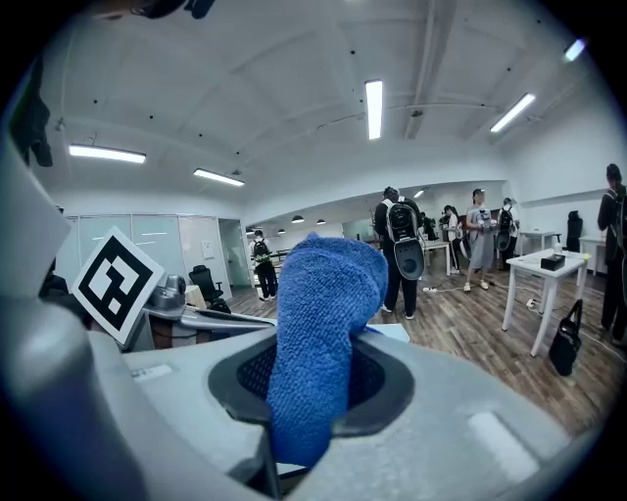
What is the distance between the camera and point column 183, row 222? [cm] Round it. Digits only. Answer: 276
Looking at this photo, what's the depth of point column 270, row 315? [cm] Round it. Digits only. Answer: 253
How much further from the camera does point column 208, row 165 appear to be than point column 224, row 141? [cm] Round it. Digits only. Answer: 43
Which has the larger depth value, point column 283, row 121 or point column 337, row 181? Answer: point column 337, row 181
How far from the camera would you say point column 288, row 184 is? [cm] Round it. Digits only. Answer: 388
